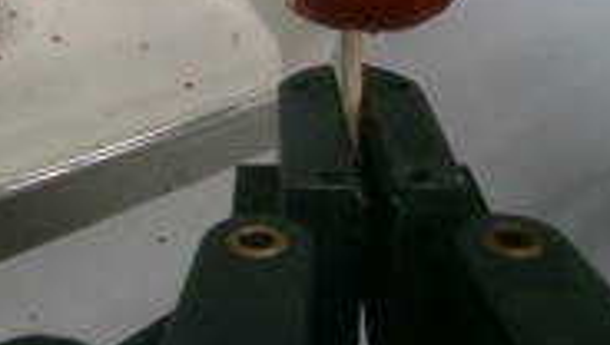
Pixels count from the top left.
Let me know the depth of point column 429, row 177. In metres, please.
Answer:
Point column 429, row 177 lies at roughly 0.079 metres from the camera.
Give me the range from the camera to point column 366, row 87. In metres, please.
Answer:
The depth of point column 366, row 87 is 0.097 metres.
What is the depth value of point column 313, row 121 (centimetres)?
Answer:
Point column 313, row 121 lies at roughly 9.1 centimetres from the camera.
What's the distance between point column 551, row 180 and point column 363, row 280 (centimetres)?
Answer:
Measured in 3D, the distance from point column 551, row 180 to point column 363, row 280 is 16.1 centimetres.
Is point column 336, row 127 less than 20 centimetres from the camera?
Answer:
Yes.
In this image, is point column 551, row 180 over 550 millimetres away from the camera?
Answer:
No.
